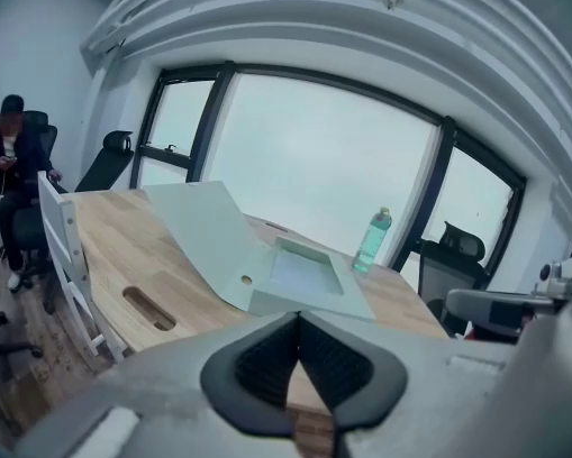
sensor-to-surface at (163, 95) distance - 124 cm.
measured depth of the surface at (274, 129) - 109 cm.
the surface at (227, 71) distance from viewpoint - 99 cm.
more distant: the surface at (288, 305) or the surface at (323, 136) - The surface at (323, 136).
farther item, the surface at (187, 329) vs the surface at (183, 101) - The surface at (183, 101).
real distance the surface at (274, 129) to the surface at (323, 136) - 35 cm.
